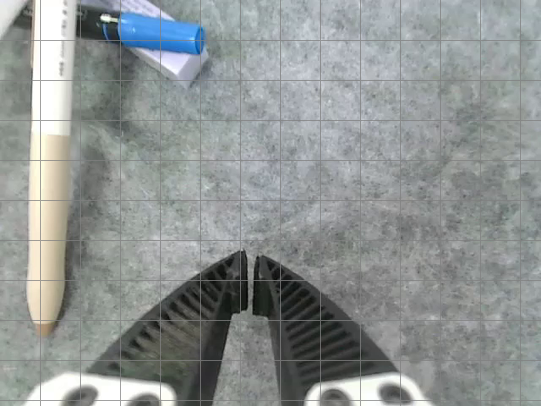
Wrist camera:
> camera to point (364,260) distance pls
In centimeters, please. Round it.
14
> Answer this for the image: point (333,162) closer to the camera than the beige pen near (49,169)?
nope
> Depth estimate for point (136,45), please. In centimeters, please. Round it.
13
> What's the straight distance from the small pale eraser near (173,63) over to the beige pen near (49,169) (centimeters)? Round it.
6
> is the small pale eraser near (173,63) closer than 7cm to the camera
nope
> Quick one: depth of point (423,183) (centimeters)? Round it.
15
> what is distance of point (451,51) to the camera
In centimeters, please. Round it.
15
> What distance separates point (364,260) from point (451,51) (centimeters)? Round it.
9
